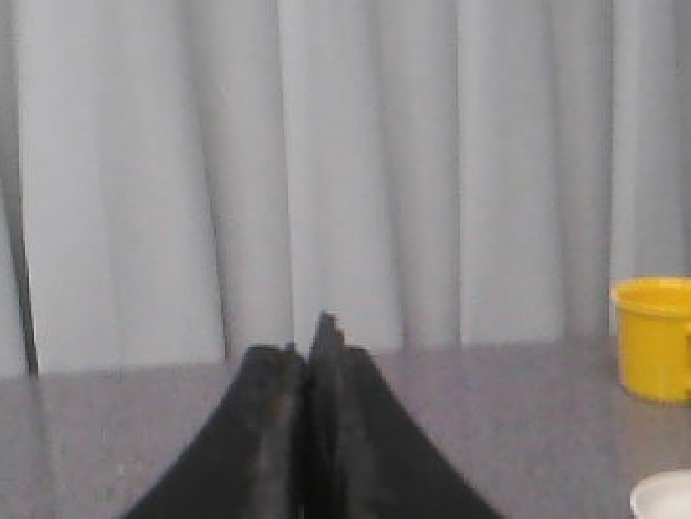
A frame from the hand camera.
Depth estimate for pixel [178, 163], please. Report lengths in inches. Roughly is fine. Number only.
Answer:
28
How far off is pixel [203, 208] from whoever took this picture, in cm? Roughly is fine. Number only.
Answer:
74
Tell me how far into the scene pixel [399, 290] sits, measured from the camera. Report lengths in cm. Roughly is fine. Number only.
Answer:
77
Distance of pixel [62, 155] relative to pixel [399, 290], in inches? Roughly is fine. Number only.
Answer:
11
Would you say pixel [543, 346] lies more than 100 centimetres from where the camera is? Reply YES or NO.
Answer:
NO
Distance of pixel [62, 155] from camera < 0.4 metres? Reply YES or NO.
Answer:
NO
